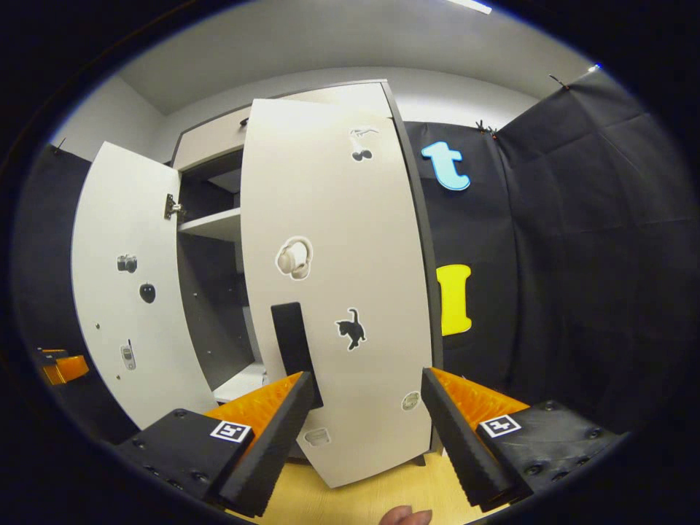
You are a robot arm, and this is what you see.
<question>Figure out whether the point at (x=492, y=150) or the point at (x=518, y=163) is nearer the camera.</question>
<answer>It's the point at (x=518, y=163).</answer>
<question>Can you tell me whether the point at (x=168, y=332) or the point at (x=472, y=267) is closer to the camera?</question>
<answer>The point at (x=168, y=332) is nearer.</answer>
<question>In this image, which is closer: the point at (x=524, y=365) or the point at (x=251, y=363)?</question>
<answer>It's the point at (x=251, y=363).</answer>
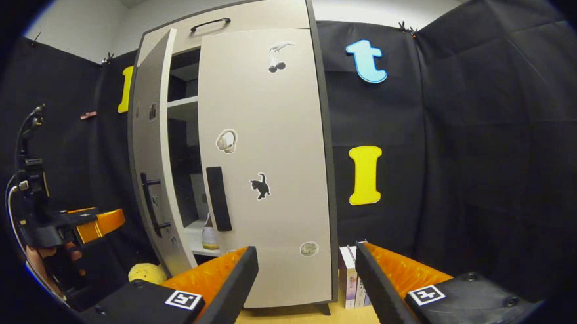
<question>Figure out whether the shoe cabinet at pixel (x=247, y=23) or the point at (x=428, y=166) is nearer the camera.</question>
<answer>It's the shoe cabinet at pixel (x=247, y=23).</answer>
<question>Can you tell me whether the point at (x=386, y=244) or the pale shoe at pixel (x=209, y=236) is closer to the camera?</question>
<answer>The pale shoe at pixel (x=209, y=236) is nearer.</answer>
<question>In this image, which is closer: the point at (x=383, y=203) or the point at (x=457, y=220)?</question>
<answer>It's the point at (x=457, y=220).</answer>
